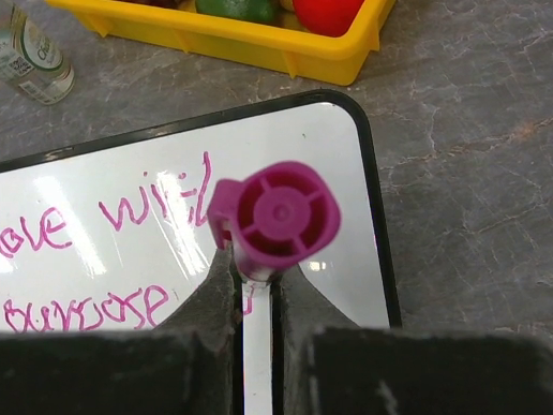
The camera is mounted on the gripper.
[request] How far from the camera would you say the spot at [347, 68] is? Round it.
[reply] Its depth is about 33 centimeters.
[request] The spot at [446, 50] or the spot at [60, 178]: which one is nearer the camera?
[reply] Should be the spot at [60, 178].
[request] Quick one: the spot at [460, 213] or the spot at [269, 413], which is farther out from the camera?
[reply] It's the spot at [460, 213].
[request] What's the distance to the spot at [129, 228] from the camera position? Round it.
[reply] 21 centimeters.
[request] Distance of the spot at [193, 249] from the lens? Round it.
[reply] Around 21 centimeters.
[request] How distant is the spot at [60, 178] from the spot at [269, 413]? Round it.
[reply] About 16 centimeters.
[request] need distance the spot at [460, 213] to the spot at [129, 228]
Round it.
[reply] Around 22 centimeters.
